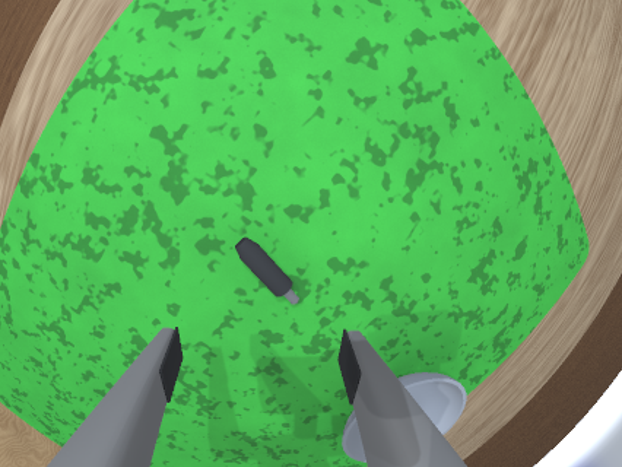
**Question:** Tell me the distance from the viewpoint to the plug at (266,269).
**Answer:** 0.162 m.

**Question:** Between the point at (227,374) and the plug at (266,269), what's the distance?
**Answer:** 0.090 m.

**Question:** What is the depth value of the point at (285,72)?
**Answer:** 0.144 m.

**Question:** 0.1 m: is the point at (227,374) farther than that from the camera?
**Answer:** Yes.

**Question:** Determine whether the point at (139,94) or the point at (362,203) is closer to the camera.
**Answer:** The point at (139,94).

